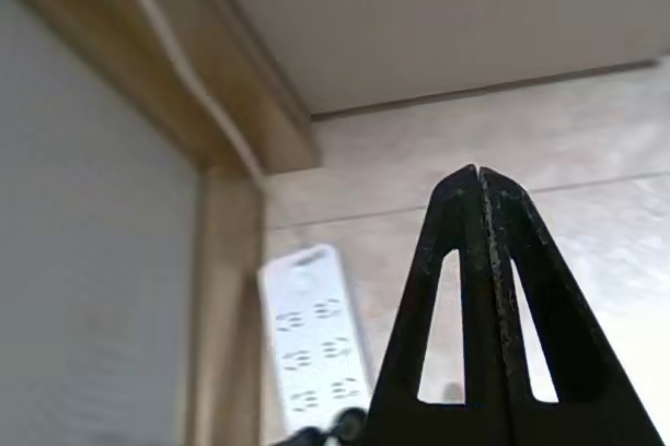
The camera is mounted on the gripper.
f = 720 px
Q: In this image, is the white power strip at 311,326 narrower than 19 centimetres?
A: yes
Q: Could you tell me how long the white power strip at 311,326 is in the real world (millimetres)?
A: About 181 millimetres, I think.
